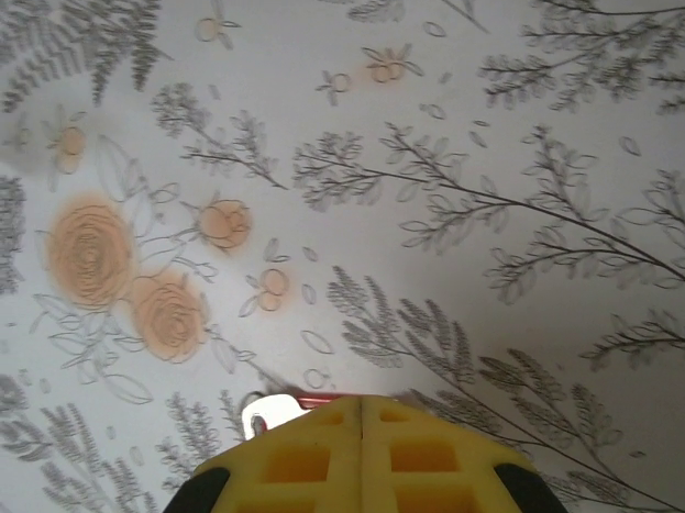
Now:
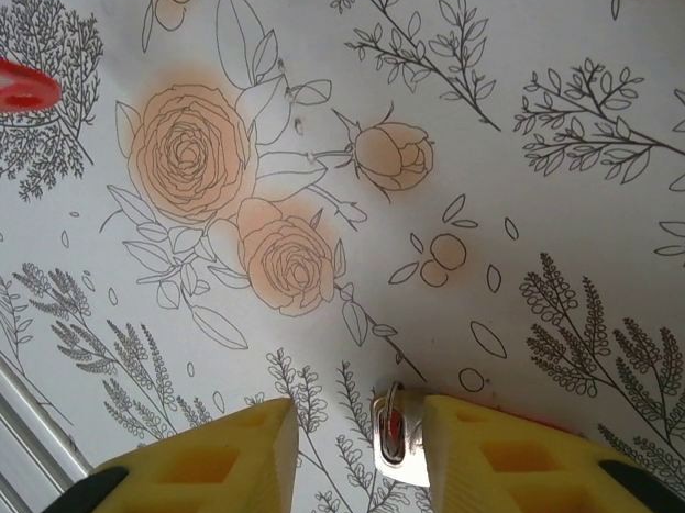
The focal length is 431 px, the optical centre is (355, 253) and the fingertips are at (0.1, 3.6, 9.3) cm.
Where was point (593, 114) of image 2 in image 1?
[338, 165]
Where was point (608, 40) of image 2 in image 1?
[333, 118]
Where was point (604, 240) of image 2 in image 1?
[369, 246]
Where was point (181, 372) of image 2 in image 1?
[104, 438]
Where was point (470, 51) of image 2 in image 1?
[256, 143]
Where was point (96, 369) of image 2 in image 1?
[35, 457]
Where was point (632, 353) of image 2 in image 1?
[414, 324]
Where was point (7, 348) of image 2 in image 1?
out of view
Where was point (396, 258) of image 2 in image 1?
[241, 296]
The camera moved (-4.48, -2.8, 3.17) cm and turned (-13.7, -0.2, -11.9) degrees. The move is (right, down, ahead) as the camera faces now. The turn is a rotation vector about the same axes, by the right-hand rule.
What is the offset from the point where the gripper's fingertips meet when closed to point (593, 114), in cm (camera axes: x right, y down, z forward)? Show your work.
Match in image 1: (338, 165)
Lens distortion: small
With the camera's turn undone = (338, 165) rotated by (13.7, 0.2, 11.9) degrees = (370, 49)
Shift in x = 370 - 593 = -223 px
Pixels from centre = 370 - 355 = 15 px
Depth = (focal length * move right - pixels from centre * move ahead) / shift = (431 * (-4.48) - 15 * 3.17) / (-223) = (-1930.88 - 47.55) / (-223) = -1978.43 / (-223) = 8.9 cm
Right of the camera = (x - centre x) * depth / focal length = (593 - 355) * 8.9 / 431 = 4.9 cm
Down from the camera = (y - centre y) * depth / focal length = (114 - 253) * 8.9 / 431 = -2.9 cm
From the fingertips = (right, down, depth) - fingertips = (4.9, -2.9, 8.9) - (0.1, 3.6, 9.3) = (4.8, -6.5, -0.4) cm
If I closed now, would that point be between the fingertips? no
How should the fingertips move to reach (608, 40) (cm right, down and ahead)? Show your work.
Match in image 1: (333, 118)
Lens distortion: small
With the camera's turn undone = (333, 118) rotated by (13.7, 0.2, 11.9) degrees = (375, -8)
Shift in x = 375 - 608 = -233 px
Pixels from centre = 375 - 355 = 20 px
Depth = (focal length * move right - pixels from centre * move ahead) / shift = (431 * (-4.48) - 20 * 3.17) / (-233) = (-1930.88 - 63.4) / (-233) = -1994.28 / (-233) = 8.6 cm
Right of the camera = (x - centre x) * depth / focal length = (608 - 355) * 8.6 / 431 = 5.0 cm
Down from the camera = (y - centre y) * depth / focal length = (40 - 253) * 8.6 / 431 = -4.3 cm
From the fingertips = (right, down, depth) - fingertips = (5.0, -4.3, 8.6) - (0.1, 3.6, 9.3) = (4.9, -7.9, -0.7) cm
If I closed now, would that point be between the fingertips? no
